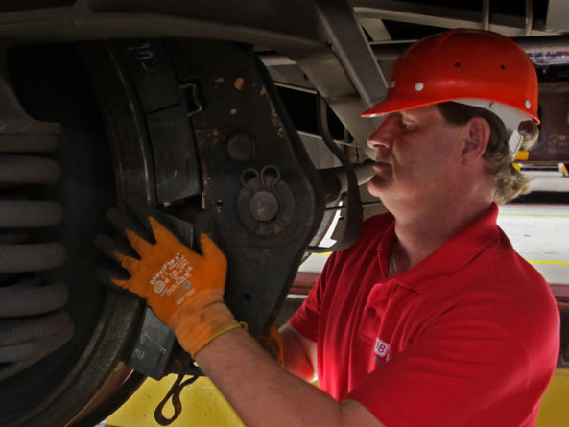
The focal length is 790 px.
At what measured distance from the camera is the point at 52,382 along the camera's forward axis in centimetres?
174

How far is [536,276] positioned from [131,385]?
3.19 feet

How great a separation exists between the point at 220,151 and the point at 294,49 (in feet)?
0.82

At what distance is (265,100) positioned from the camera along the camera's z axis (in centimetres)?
161

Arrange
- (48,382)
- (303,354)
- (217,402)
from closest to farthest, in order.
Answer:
(48,382)
(303,354)
(217,402)

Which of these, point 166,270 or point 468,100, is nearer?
point 166,270

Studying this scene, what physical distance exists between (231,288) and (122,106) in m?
0.45

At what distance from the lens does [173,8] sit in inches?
53.3

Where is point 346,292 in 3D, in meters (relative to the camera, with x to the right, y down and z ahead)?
(0.17, 0.22, 2.20)

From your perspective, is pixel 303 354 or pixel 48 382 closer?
pixel 48 382

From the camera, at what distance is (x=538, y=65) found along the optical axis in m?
5.10

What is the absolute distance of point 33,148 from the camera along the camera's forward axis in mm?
1398

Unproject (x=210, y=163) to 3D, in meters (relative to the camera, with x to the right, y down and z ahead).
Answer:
(-0.16, -0.10, 1.65)

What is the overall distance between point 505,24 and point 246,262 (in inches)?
60.4

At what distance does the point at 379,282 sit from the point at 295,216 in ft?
1.85

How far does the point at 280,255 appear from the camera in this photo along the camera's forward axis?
5.33 ft

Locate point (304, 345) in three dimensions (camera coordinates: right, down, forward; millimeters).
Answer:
(57, 406, 2407)

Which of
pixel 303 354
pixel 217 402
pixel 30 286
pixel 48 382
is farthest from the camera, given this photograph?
pixel 217 402

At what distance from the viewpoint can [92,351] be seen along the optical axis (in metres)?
1.70

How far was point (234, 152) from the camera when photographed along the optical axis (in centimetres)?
162

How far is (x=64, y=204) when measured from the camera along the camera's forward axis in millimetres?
1662

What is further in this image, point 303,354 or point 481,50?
point 303,354

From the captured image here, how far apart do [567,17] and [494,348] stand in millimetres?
1231
